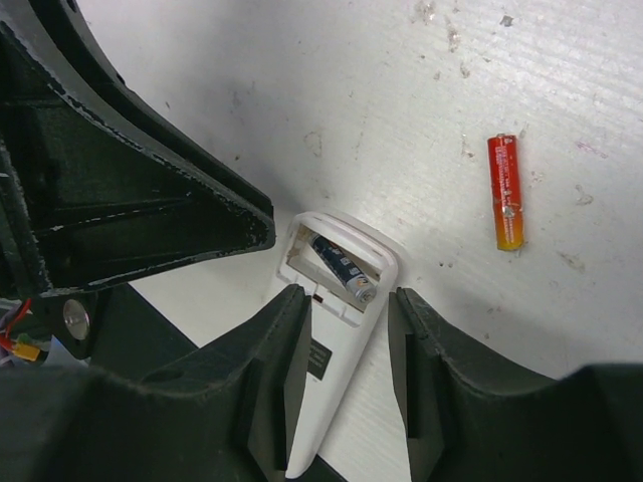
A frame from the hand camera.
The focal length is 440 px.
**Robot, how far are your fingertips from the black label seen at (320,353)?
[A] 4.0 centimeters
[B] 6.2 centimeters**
B

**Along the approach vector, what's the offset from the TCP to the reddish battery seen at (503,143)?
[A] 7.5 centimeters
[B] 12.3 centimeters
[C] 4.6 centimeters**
C

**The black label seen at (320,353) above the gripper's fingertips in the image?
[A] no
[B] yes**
A

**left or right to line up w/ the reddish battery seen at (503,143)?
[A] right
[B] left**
A

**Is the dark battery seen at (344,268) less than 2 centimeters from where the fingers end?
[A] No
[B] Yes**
A

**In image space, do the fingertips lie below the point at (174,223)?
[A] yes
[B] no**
A

